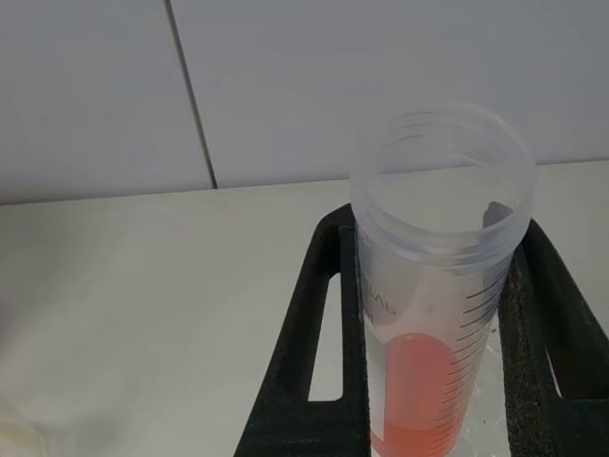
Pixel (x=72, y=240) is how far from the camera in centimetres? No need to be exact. 43
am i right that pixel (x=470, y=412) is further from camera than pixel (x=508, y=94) no
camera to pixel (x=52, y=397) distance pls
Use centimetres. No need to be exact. 34
